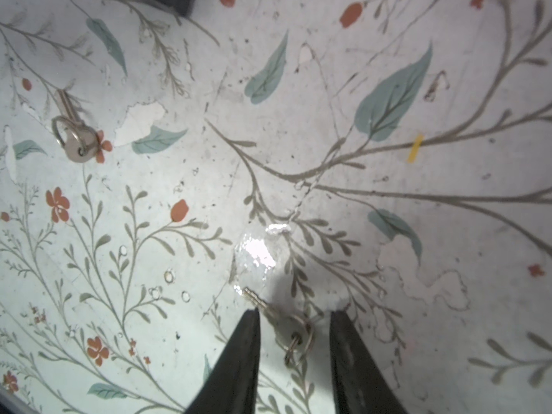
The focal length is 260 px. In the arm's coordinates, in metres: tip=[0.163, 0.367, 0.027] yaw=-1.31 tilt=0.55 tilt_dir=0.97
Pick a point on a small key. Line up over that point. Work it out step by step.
Small key: at (289, 327)
Where the gripper would land: (300, 315)
Gap right in the image ≈ -0.004 m
Gap up in the image ≈ -0.005 m
Image right, in the arm's axes = (cos(yaw), sin(yaw)) = (cos(-1.31), sin(-1.31)) = (0.258, -0.966)
Image up, in the arm's axes = (-sin(yaw), cos(yaw)) = (0.966, 0.258)
Move = gap right × image right + gap up × image up = -0.004 × (0.258, -0.966) + (-0.005) × (0.966, 0.258) = (-0.006, 0.003) m
Goal = tip + move = (0.163, 0.367) + (-0.006, 0.003) = (0.157, 0.370) m
Distance to move = √((-0.006)² + 0.003²) = 0.007 m
Lined up to begin with (within 0.02 m)? 0.007 < 0.02, so yes
